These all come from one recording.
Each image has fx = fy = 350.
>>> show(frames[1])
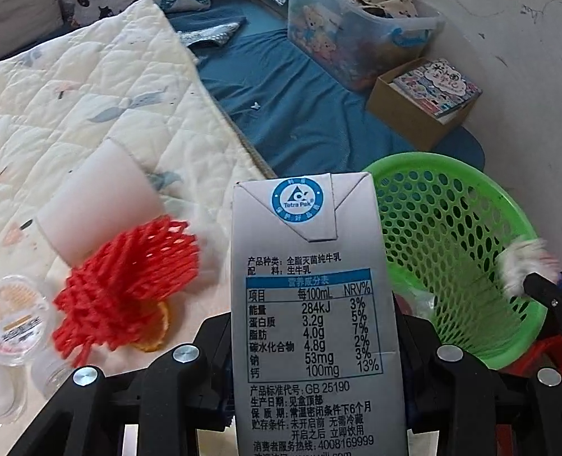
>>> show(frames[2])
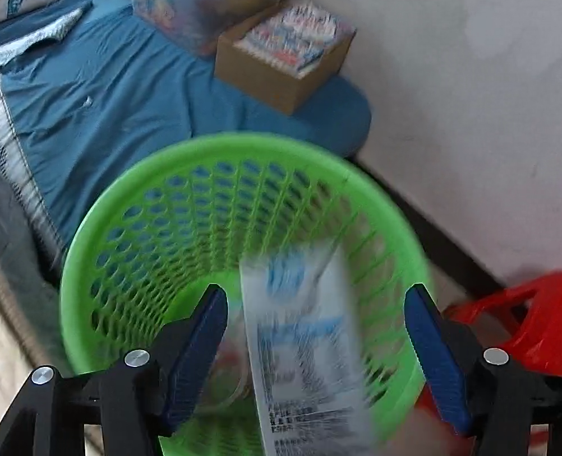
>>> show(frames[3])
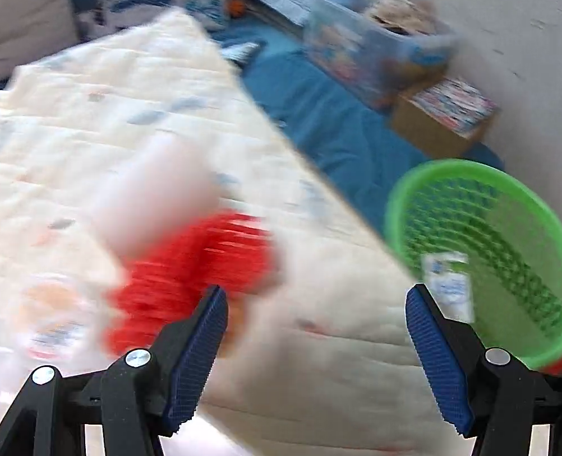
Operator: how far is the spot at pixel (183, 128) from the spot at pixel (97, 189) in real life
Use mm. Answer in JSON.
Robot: {"result_mm": 107}
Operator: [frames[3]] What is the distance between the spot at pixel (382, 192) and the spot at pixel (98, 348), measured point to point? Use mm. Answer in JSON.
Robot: {"result_mm": 653}
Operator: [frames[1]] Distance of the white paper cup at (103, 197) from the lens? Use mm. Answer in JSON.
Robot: {"result_mm": 211}
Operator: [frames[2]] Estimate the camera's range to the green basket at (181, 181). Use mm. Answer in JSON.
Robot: {"result_mm": 288}
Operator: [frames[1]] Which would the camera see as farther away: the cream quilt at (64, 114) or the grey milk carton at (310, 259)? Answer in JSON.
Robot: {"result": "cream quilt"}
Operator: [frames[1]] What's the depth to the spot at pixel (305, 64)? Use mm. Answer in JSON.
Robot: {"result_mm": 941}
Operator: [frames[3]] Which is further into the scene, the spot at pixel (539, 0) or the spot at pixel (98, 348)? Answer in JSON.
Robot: {"result": "spot at pixel (539, 0)"}
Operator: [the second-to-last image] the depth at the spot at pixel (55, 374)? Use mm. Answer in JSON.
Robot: {"result_mm": 70}
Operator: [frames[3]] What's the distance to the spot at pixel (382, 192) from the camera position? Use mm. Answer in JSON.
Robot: {"result_mm": 723}
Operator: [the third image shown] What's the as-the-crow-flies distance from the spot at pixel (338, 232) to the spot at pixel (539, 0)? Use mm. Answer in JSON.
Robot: {"result_mm": 880}
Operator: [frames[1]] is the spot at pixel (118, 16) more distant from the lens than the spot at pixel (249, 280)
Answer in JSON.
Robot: {"result": true}
